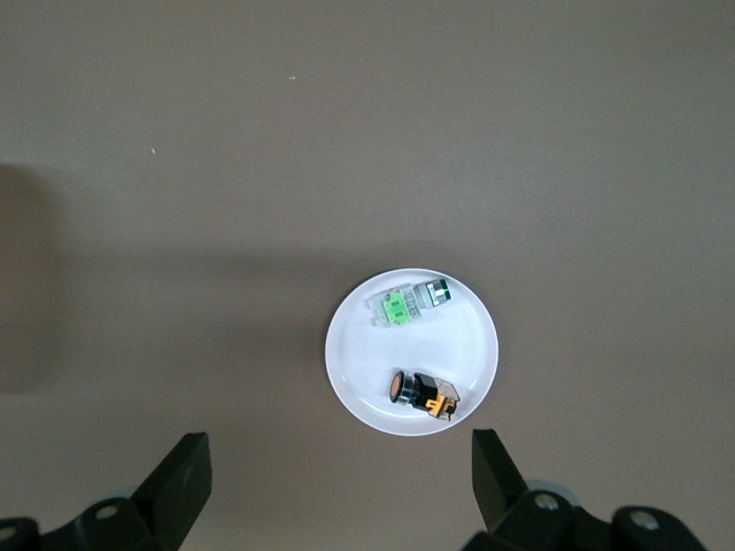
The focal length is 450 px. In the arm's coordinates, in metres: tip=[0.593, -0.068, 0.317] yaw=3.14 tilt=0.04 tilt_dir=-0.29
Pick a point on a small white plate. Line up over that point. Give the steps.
Small white plate: pixel (450, 344)
Where the gripper would land: (368, 302)
Gap right in the picture ≈ 0.089 m
Gap up in the picture ≈ -0.049 m
Picture right, in the arm's axes = (cos(yaw), sin(yaw)) = (cos(3.14), sin(3.14)) = (-1.000, 0.002)
Picture up, in the arm's axes = (-sin(yaw), cos(yaw)) = (-0.002, -1.000)
Move = gap right × picture right + gap up × picture up = 0.089 × (-1.000, 0.002) + (-0.049) × (-0.002, -1.000) = (-0.089, 0.049) m
New position = tip + move = (0.593, -0.068) + (-0.089, 0.049) = (0.504, -0.019) m
Distance to move = √((-0.089)² + 0.049²) = 0.102 m
Lined up before moving (within 0.02 m)? 0.102 ≥ 0.02, so no
